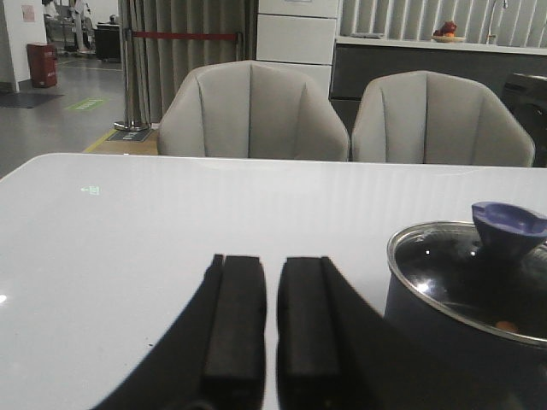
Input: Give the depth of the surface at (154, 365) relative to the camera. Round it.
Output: 0.07 m
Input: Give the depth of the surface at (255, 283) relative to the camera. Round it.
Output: 0.10 m
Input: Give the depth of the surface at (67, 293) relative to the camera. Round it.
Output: 0.43 m
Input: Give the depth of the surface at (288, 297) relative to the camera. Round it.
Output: 0.10 m
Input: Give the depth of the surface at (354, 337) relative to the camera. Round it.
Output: 0.08 m
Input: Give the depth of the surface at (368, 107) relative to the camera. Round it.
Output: 1.14 m
